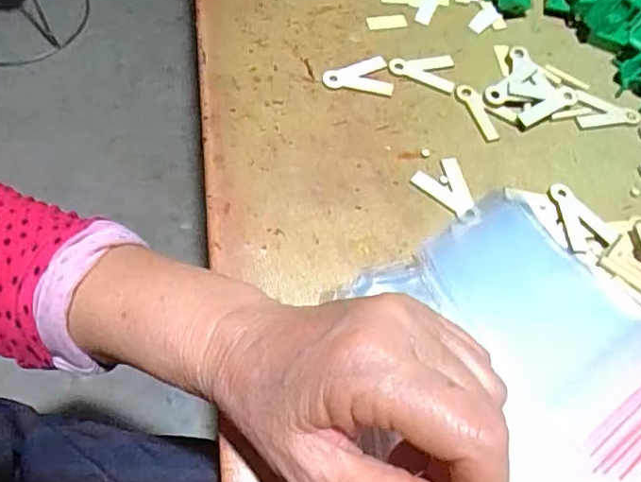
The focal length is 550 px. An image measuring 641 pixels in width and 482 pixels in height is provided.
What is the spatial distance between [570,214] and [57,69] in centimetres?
121.2

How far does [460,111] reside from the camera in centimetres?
35.8

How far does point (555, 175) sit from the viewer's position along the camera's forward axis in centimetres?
34.0

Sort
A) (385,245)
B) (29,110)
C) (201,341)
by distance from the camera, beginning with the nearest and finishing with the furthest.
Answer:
(201,341), (385,245), (29,110)

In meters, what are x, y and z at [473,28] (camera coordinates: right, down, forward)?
(0.110, -0.153, 0.393)

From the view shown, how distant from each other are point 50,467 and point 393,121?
0.30m

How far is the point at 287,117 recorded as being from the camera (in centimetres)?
34.3

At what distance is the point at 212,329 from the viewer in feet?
0.75

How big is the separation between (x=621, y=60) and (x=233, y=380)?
1.147 ft

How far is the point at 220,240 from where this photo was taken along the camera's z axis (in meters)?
0.30

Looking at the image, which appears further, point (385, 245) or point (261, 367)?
point (385, 245)

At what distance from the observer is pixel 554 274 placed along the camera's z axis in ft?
0.99

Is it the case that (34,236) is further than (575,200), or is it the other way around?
(575,200)

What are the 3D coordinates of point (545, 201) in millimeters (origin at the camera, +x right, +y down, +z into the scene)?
(135, -23, 328)

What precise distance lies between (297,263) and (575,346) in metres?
0.15

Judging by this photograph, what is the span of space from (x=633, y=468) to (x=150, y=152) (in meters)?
1.04

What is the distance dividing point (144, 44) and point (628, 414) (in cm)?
120.5

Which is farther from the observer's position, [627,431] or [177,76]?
[177,76]

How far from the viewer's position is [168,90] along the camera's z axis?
3.977 ft

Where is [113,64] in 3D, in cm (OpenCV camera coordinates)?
(-46.2, -39.4, 121.5)

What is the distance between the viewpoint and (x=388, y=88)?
0.36 meters

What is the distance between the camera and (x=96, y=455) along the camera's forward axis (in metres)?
0.35

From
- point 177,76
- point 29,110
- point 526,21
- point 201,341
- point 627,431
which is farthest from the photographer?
point 177,76
